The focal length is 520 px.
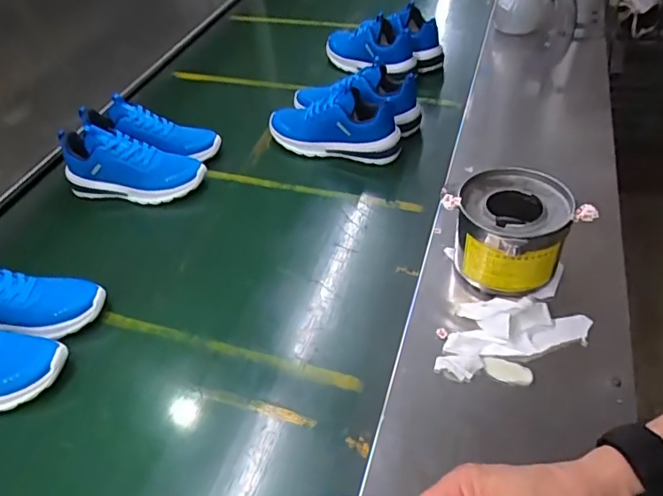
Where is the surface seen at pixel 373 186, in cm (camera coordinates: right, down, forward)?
(8.1, -11.8, 100.4)

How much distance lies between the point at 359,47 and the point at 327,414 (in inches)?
33.84

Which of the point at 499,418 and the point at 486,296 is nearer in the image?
the point at 499,418

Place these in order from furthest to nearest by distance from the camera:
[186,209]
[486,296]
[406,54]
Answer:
1. [406,54]
2. [186,209]
3. [486,296]

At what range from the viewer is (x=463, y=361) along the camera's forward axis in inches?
24.66

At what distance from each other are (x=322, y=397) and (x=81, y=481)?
288 mm

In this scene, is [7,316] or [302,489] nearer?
[302,489]

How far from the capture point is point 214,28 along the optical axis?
1594 mm

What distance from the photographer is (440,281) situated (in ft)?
2.406

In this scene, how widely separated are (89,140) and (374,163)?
502 mm

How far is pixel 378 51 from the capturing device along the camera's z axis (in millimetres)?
1157

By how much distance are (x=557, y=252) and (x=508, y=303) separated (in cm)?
8.5

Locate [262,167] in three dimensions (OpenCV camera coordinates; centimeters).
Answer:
(-13.4, -15.6, 102.0)

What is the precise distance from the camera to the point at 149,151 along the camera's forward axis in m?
0.931

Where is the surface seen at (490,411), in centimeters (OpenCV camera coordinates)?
(18.1, 18.6, 59.6)

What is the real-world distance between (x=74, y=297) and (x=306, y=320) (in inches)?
12.91

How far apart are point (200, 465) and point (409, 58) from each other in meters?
0.926

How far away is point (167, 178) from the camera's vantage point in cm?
90.5

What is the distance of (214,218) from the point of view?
87.2cm

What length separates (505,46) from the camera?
1241 mm

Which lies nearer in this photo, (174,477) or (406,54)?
(174,477)

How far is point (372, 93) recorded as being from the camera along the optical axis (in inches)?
38.59

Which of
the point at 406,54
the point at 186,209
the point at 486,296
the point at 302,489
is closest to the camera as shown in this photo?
the point at 302,489
